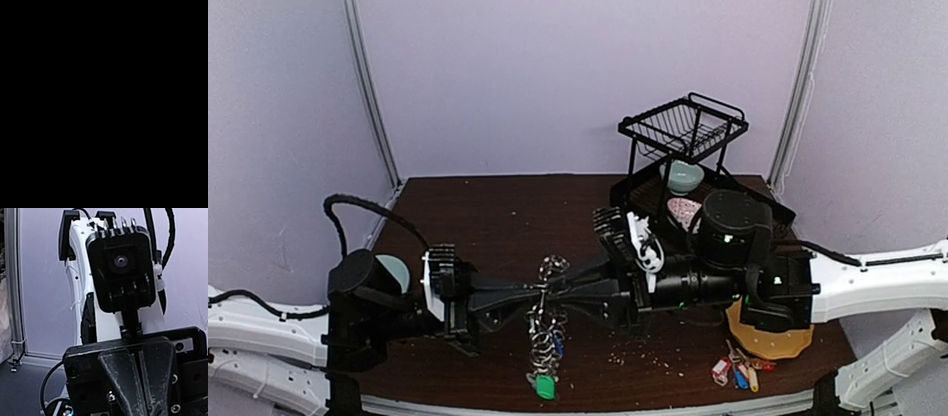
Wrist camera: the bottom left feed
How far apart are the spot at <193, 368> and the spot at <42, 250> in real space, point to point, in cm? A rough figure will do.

~56 cm

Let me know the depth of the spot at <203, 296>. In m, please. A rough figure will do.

~0.64 m

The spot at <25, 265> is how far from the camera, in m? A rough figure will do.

~0.68 m

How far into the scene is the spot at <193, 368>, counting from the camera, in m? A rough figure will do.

~0.17 m

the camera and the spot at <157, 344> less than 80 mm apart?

no

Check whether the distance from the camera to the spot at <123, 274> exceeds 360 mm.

no

